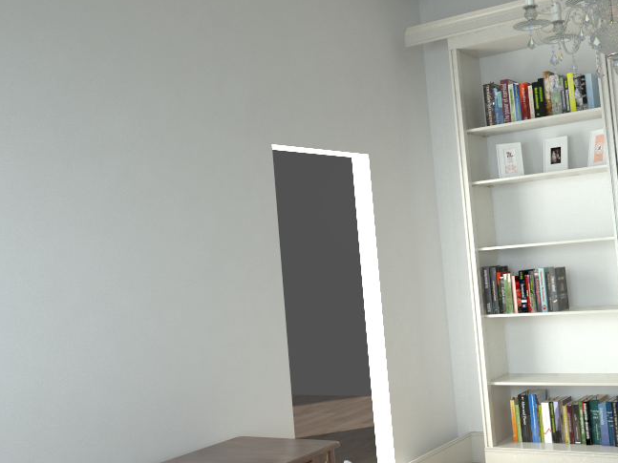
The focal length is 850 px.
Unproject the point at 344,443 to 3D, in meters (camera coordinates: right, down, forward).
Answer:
(0.27, 1.61, 6.51)

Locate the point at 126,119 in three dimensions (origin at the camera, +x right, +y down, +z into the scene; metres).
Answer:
(-0.75, -0.46, 3.54)

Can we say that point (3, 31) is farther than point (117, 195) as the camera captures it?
No

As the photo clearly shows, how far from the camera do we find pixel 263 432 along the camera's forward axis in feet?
13.3

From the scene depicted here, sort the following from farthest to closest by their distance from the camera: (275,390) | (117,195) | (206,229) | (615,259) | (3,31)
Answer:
1. (615,259)
2. (275,390)
3. (206,229)
4. (117,195)
5. (3,31)

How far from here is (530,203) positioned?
5259 mm

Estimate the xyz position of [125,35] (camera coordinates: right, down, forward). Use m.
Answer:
(-0.76, -0.82, 3.57)

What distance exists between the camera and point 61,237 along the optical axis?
10.6ft

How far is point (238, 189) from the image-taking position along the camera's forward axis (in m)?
4.05

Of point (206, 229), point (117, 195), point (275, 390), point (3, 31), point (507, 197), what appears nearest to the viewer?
point (3, 31)

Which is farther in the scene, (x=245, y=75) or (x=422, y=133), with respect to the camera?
(x=422, y=133)

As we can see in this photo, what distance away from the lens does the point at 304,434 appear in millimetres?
6990

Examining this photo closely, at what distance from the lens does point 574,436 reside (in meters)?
4.90

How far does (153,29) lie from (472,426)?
3326 mm

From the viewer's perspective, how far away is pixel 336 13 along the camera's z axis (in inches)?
191

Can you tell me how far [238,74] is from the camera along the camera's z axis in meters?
4.12

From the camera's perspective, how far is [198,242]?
12.5 ft

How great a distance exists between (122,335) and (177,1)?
4.93 feet

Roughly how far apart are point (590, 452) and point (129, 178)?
9.74ft

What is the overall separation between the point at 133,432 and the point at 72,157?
110cm

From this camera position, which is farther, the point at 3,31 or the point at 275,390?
the point at 275,390

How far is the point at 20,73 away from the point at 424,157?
9.88ft

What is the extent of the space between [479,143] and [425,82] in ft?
2.08
